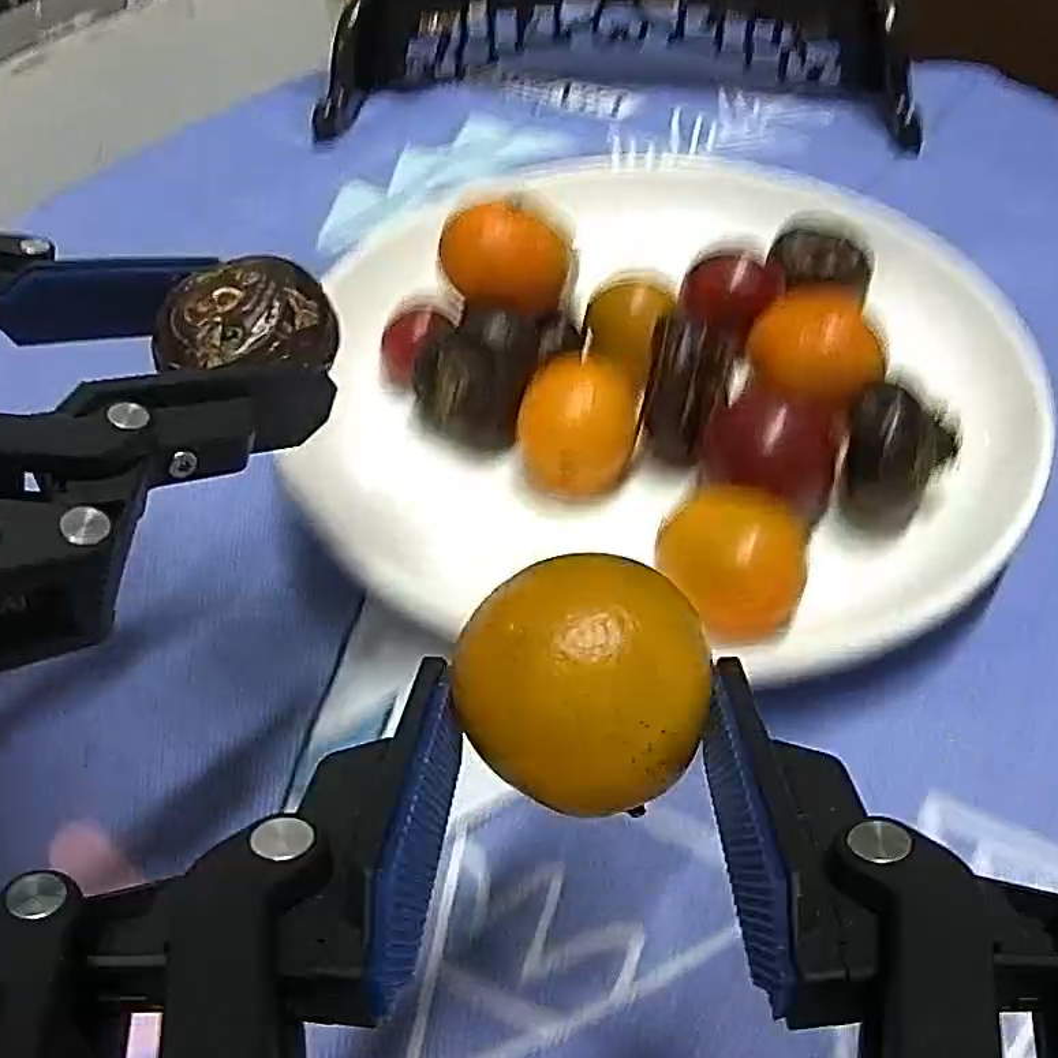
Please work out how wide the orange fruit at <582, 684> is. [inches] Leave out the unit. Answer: 1.4
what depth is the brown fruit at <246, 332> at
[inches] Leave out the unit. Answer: 6.0
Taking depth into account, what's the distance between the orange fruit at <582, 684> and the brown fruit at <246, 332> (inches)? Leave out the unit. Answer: 3.8
